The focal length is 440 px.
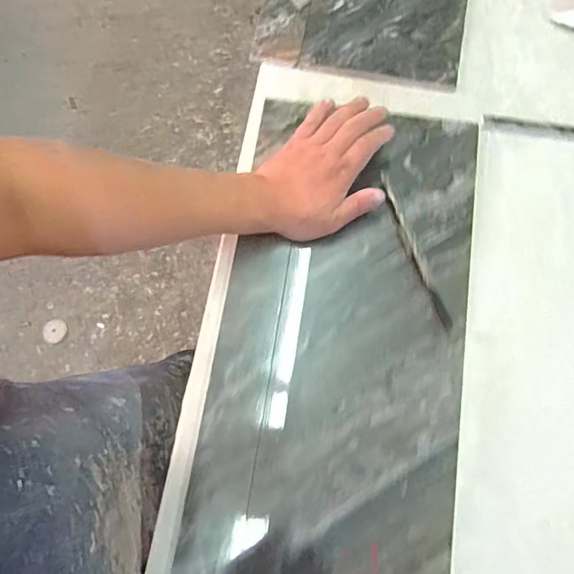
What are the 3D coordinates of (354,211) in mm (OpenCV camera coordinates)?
(71, -78, 466)

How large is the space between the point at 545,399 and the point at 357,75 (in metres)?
0.429

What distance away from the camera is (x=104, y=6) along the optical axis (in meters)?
1.781

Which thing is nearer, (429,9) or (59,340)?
(429,9)

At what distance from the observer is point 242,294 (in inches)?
18.70

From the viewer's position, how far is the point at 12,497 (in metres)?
0.260

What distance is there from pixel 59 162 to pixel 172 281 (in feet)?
3.671

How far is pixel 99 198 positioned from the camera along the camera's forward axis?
1.171 ft

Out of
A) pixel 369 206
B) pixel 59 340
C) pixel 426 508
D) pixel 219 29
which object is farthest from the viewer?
pixel 219 29

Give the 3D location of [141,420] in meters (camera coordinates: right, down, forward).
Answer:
(-0.170, 0.158, 0.512)

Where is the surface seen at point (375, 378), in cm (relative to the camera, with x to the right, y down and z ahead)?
(9.0, 9.4, 44.1)

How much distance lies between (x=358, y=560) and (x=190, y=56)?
1.786m

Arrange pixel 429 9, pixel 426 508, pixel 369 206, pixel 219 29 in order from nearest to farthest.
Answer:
pixel 426 508
pixel 369 206
pixel 429 9
pixel 219 29

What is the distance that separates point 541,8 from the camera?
584 millimetres

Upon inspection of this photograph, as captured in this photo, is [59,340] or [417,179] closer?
[417,179]

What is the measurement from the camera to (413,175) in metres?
0.505

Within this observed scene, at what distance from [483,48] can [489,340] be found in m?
0.364

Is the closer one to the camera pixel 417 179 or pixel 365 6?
pixel 417 179

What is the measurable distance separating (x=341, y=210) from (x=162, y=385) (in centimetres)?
34.5

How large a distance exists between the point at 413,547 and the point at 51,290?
1.411m

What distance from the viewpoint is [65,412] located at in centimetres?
39.9

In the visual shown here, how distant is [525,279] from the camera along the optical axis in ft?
1.528

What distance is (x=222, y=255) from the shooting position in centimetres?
48.4
